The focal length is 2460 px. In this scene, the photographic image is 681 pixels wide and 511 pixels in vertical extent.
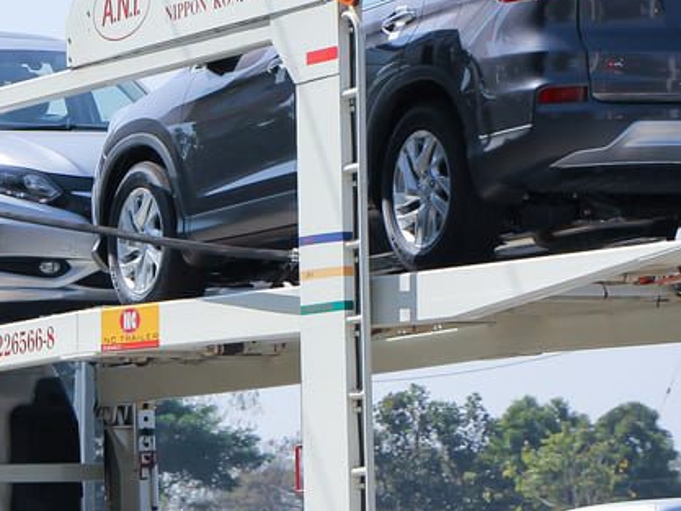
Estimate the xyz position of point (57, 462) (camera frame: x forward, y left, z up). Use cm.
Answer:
(1418, 163, -120)

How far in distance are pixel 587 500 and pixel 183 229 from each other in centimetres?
6423

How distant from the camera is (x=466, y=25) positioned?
31.3ft

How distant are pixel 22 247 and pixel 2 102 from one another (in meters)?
1.51

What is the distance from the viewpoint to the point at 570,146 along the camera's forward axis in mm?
9177

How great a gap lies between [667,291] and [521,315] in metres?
1.12

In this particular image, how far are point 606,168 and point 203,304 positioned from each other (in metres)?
1.88

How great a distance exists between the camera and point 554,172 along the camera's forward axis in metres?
9.26

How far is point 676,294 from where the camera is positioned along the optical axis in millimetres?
9735

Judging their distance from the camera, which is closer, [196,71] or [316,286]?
[316,286]

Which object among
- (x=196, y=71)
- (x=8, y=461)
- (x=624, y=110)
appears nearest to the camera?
(x=624, y=110)

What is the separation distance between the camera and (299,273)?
9711 millimetres

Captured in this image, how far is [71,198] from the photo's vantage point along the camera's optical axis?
499 inches

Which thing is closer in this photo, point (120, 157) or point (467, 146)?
point (467, 146)

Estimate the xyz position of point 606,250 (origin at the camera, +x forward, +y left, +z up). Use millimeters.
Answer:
(8745, -933, 16)

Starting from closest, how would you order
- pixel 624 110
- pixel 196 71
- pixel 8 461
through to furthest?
1. pixel 624 110
2. pixel 196 71
3. pixel 8 461

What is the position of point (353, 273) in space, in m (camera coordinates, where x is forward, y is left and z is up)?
(9.29, -0.05, -0.07)

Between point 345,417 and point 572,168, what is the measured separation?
4.11 feet

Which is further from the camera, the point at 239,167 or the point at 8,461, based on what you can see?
the point at 8,461

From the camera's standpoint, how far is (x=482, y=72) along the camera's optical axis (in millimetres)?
9426

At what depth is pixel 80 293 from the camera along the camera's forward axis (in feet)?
41.5

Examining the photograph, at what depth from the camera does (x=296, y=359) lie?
1245cm

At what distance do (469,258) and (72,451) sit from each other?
5202 mm
